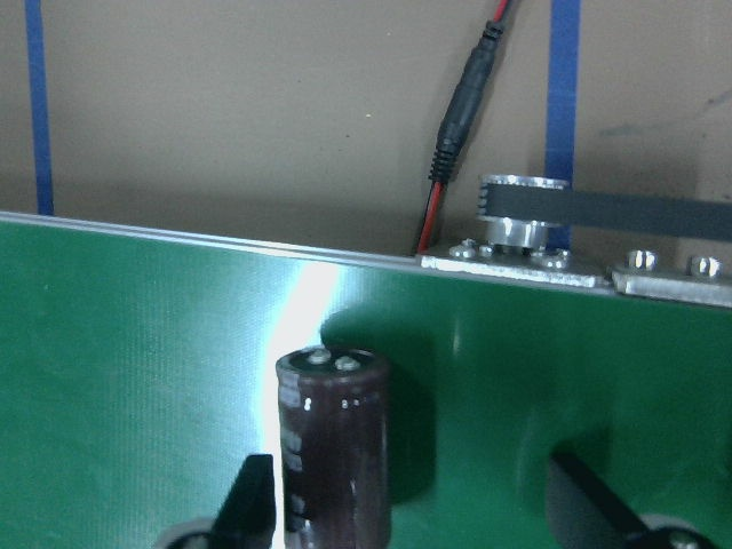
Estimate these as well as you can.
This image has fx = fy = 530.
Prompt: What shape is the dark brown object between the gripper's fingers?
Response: It is a cylinder with a flat round top that has two small metal bumps on it.

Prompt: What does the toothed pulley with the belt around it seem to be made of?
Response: Shiny silver metal

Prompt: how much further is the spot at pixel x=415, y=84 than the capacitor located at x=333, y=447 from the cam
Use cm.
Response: 7.7 cm

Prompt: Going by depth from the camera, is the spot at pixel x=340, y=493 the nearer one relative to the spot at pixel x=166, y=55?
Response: yes

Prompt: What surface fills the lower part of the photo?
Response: It is a smooth, slightly shiny green surface, like a conveyor belt.

